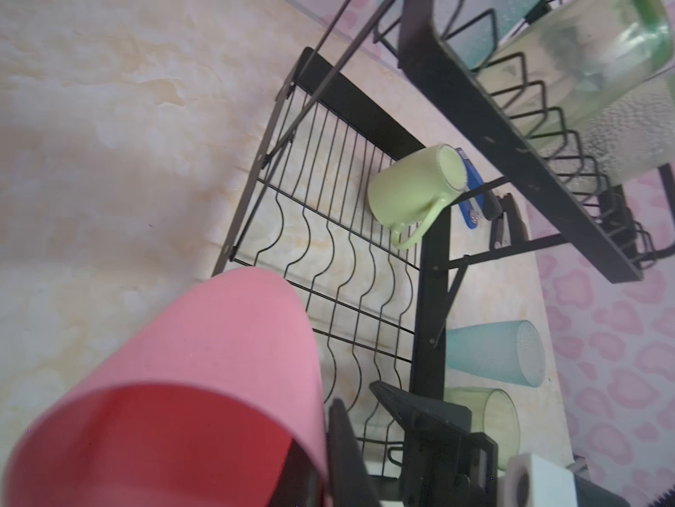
How far away does the point at x=179, y=220 sit from the point where this was shot? I need it in millimeters. Return JSON.
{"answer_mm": 272}
Could you work out the distance between the point at x=76, y=44 and the point at x=380, y=314? I need it in millimeters. Return JSON.
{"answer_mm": 415}
The point at x=440, y=271 — depth? I need it in millimeters. Return JSON.
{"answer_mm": 403}
At what distance from the camera does the point at x=16, y=393 appear? I need it in millimeters. Return JSON.
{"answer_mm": 186}
Quick one: the point at x=532, y=308 nearer the lens than the point at x=76, y=44? Return JSON.
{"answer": false}
Looking at this photo, what's the depth of the point at x=410, y=292? I need it in millimeters. Return JSON.
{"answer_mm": 415}
